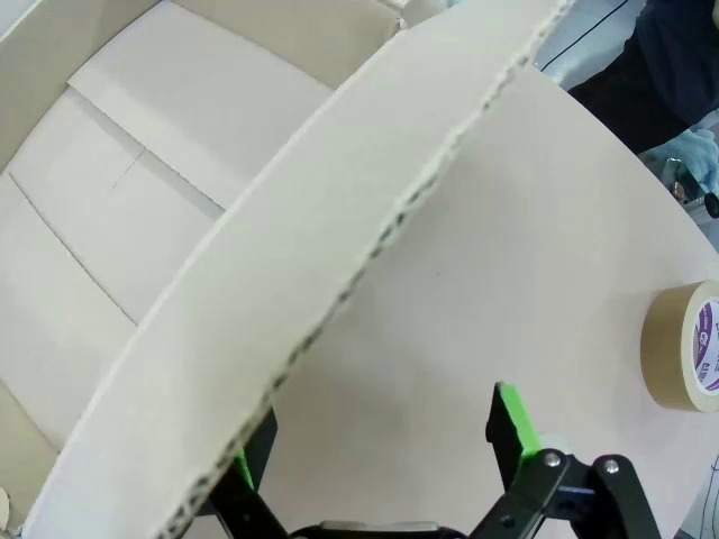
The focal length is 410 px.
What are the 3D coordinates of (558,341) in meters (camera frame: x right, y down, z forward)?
(0.146, 0.046, 0.269)

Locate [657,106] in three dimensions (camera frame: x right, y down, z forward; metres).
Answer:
(0.580, -0.339, 0.574)

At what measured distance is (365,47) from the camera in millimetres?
220

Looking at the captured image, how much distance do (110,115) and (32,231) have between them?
11.3 cm

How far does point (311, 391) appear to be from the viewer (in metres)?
0.246

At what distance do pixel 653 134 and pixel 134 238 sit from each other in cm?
91.0

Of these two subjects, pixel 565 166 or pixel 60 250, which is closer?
pixel 60 250

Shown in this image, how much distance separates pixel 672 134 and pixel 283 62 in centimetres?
79.0

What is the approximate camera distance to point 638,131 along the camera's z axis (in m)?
0.665

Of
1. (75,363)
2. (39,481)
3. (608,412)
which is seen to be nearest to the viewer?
(39,481)

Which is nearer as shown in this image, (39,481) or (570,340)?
(39,481)

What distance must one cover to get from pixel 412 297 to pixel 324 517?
0.160m

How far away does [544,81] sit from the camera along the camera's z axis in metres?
0.306

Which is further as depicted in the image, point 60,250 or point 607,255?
point 607,255

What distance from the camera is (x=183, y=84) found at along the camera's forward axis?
271 millimetres

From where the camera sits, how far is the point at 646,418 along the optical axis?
267mm

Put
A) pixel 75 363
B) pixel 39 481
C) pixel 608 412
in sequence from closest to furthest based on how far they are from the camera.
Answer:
pixel 39 481 < pixel 75 363 < pixel 608 412

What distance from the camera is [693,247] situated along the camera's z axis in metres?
0.300

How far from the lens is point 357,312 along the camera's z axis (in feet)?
0.844

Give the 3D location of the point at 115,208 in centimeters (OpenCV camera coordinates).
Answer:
(-17.8, -5.2, 25.1)

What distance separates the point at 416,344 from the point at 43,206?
30.6 centimetres

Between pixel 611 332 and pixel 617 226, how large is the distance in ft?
0.299

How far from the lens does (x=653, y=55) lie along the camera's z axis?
51.4cm
